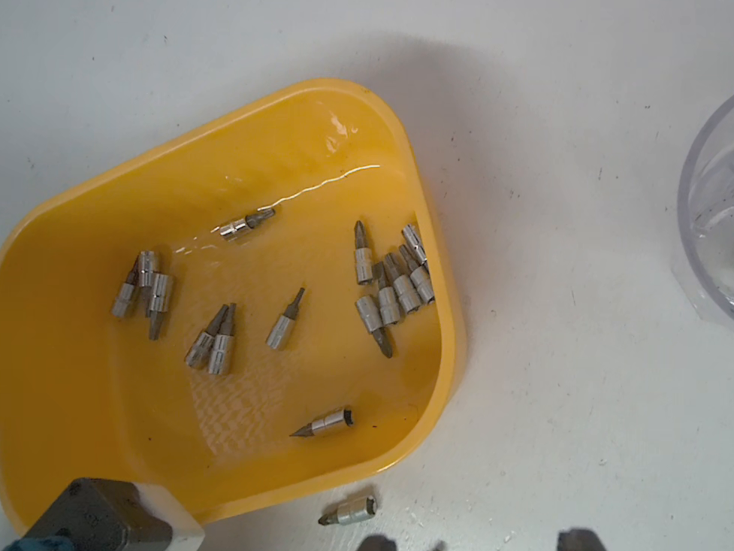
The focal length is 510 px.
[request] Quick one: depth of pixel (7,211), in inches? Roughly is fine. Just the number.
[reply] 16
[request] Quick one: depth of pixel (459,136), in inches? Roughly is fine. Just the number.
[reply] 11
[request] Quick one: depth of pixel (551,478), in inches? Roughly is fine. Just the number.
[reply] 9
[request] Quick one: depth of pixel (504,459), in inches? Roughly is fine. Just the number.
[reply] 10
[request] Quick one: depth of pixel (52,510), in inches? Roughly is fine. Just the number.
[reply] 8
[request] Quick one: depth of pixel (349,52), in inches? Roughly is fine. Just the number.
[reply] 12
